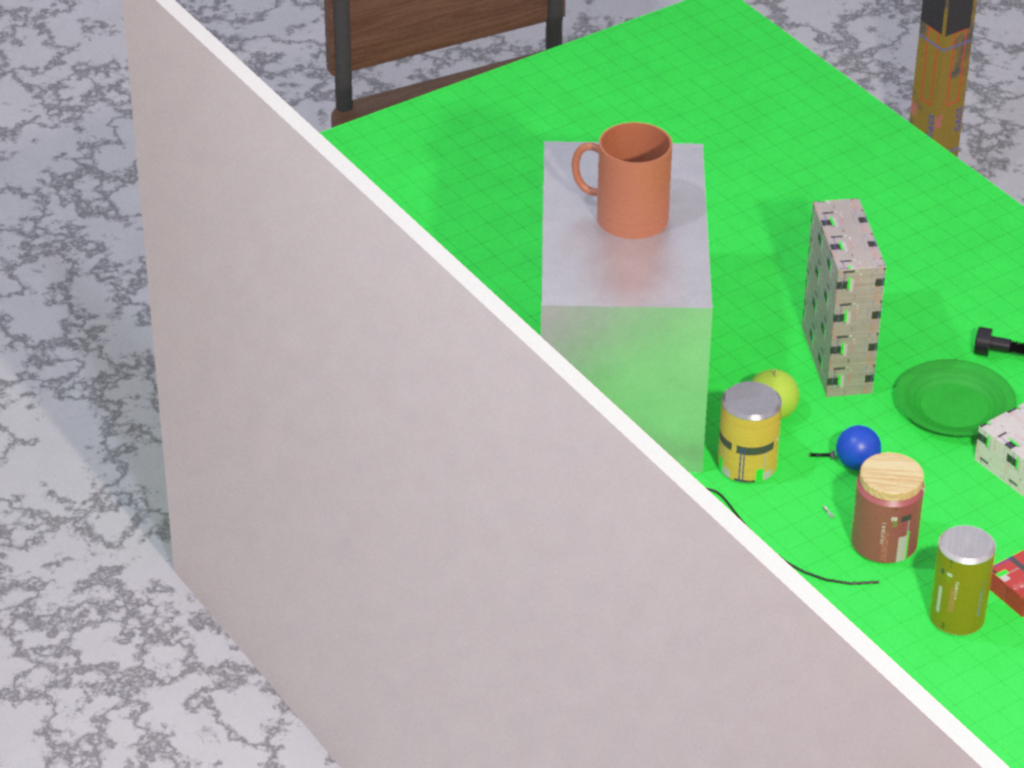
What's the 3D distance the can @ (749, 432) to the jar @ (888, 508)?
0.21 meters

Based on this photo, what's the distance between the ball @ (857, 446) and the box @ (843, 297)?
0.19 meters

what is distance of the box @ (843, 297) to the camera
3.68 meters

